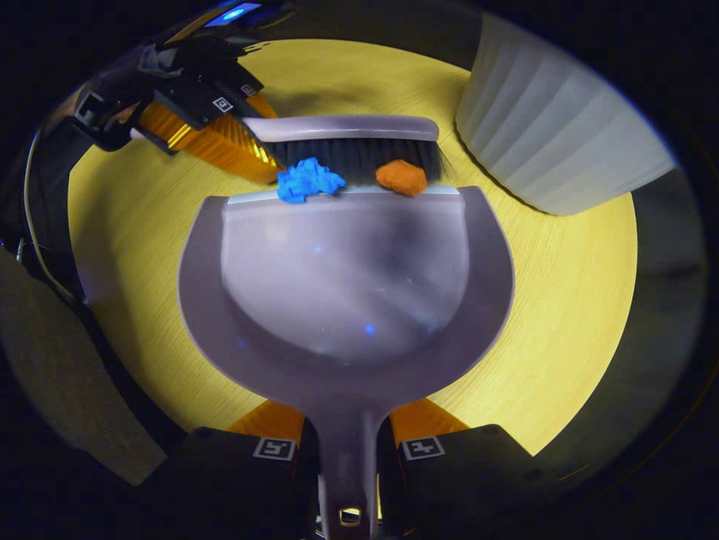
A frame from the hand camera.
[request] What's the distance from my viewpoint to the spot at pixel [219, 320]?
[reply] 13.6 centimetres
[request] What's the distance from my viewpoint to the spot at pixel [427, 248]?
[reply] 16.8 centimetres
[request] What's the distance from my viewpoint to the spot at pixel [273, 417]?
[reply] 8.6 centimetres
